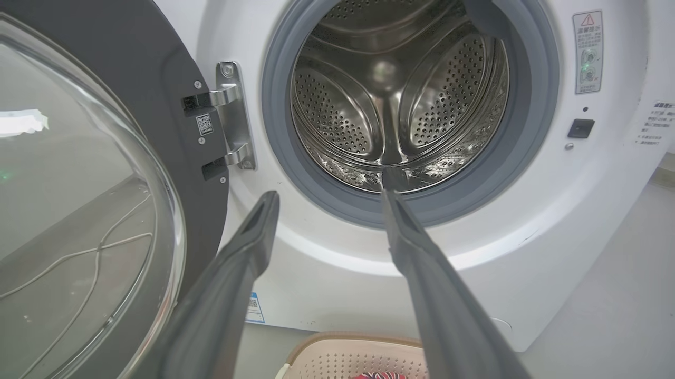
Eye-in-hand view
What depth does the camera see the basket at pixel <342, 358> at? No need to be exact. ~44 centimeters
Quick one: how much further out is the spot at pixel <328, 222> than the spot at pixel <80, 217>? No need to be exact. ~21 centimeters
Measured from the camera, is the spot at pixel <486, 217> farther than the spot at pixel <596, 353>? no
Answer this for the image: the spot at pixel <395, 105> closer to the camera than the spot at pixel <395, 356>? no
